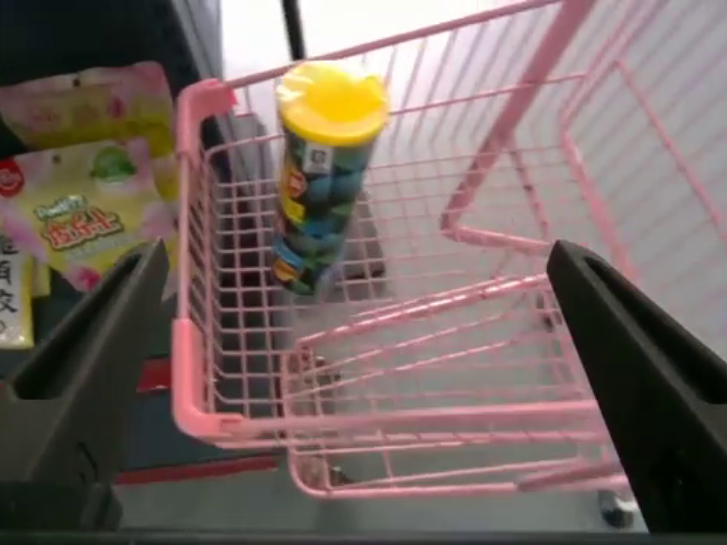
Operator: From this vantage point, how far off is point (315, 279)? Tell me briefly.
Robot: In camera coordinates, point (315, 279) has a depth of 43.1 centimetres.
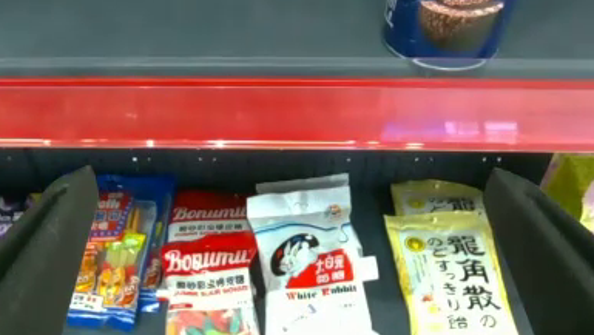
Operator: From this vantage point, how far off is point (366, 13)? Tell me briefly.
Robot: In camera coordinates, point (366, 13) has a depth of 32.9 centimetres.
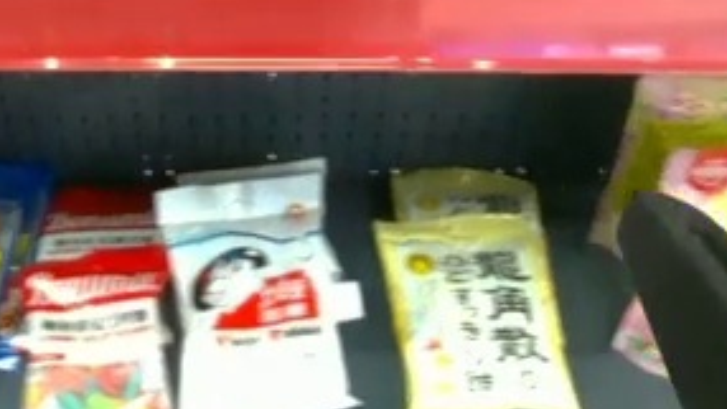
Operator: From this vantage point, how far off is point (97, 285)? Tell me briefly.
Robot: In camera coordinates, point (97, 285) has a depth of 65.0 centimetres.
